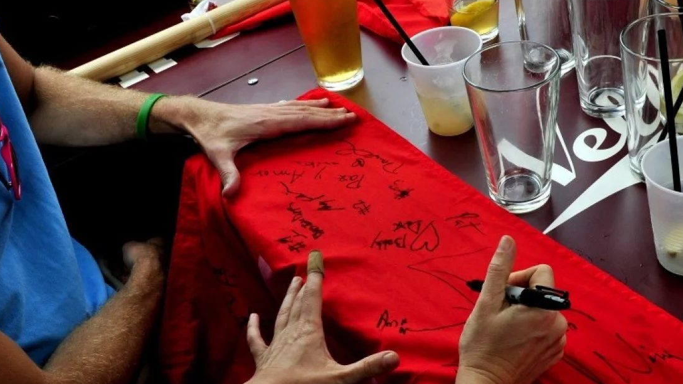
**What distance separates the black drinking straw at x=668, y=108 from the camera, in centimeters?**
71.0 centimeters

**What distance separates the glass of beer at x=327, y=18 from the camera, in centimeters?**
100.4 centimeters

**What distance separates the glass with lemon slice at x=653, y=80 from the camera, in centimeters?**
78.6 centimeters

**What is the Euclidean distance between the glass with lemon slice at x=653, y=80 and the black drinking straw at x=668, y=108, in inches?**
3.2 inches

